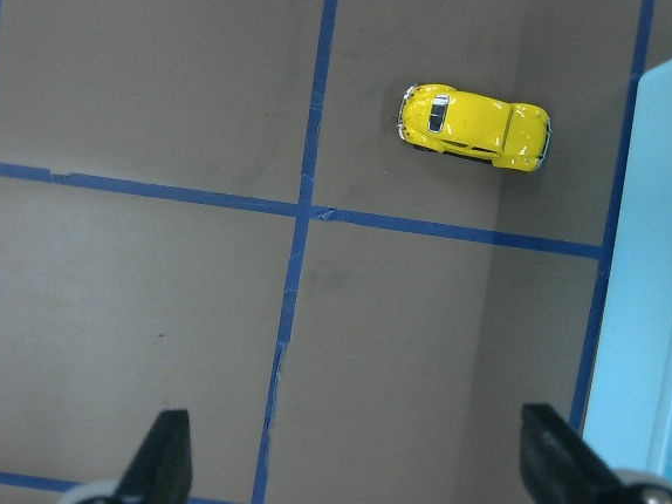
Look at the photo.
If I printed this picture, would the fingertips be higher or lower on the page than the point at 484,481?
Higher.
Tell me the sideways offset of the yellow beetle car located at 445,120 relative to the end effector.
Right by 3.2 in.
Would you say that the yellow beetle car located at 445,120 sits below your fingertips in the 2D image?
No.
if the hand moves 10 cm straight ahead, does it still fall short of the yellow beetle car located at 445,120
Yes.
